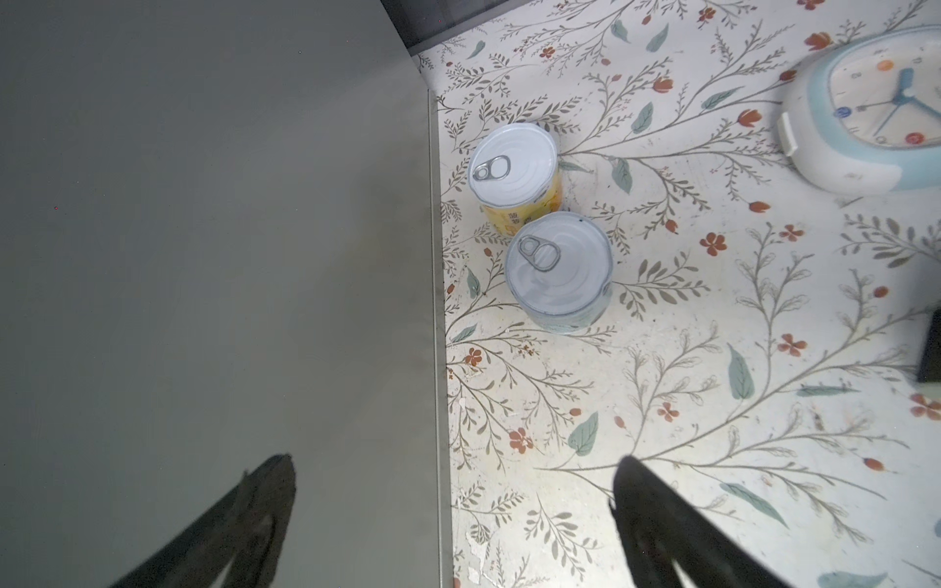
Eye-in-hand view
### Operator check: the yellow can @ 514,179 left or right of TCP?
Right.

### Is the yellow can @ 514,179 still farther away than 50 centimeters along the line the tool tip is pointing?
No.

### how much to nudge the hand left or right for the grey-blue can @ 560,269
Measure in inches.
Right: 3 inches.

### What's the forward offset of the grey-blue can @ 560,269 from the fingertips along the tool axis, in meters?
0.15 meters.

